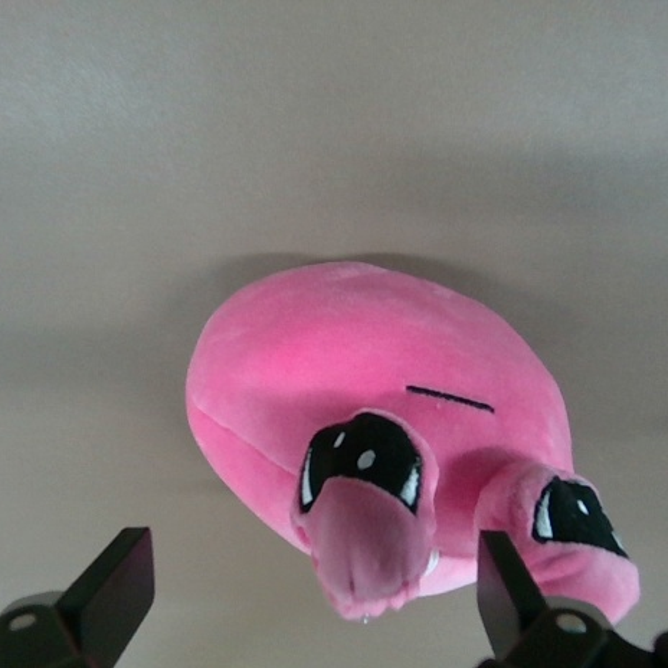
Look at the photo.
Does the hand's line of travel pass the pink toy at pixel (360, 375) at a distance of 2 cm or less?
no
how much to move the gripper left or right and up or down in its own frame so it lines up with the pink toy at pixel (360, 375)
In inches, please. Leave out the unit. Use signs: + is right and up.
(0.6, 2.0)
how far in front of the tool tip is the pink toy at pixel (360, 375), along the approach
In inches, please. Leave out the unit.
1.8
